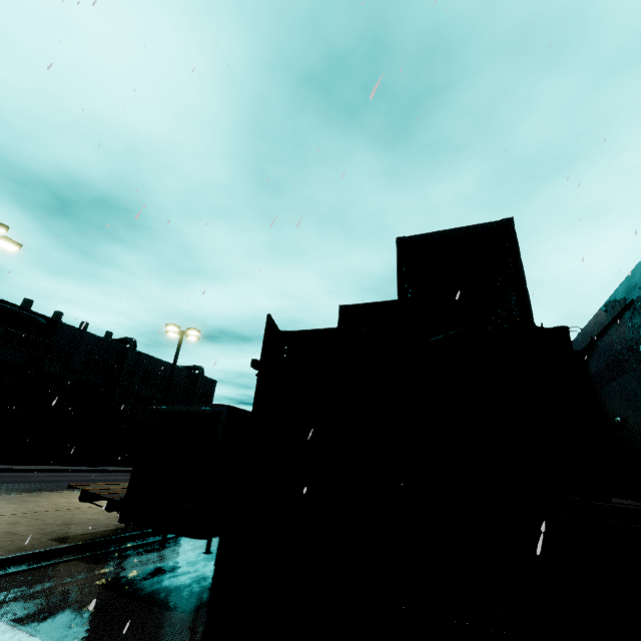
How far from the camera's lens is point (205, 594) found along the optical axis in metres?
7.31

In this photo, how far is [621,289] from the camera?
14227mm

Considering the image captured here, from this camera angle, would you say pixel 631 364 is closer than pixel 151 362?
Yes

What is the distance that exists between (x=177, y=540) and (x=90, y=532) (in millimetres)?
2765

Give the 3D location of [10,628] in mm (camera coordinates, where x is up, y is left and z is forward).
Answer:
(-5161, 5195, 5371)

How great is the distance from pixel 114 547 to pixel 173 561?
84.8 inches

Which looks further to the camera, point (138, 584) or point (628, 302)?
point (628, 302)

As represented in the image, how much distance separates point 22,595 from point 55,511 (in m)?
8.39

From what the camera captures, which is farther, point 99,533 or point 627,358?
point 627,358

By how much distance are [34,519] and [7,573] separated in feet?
17.5

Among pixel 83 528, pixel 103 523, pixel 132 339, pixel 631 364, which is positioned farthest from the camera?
pixel 132 339

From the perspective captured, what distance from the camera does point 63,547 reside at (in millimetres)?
8805

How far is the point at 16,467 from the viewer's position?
29.7 metres

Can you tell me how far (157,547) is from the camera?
10453mm

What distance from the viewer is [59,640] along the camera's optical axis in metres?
5.19

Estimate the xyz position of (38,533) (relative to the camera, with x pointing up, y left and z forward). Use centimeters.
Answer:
(-658, 871, 991)

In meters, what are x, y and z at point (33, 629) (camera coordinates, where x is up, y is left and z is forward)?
(-5.23, 4.86, 5.43)

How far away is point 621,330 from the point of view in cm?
1495

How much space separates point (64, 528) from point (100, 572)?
408 centimetres

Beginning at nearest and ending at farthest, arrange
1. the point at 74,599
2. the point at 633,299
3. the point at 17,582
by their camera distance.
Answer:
the point at 74,599
the point at 17,582
the point at 633,299

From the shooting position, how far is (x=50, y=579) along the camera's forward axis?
7.41m

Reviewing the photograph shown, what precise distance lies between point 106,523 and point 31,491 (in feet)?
39.4

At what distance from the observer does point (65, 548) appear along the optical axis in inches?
348
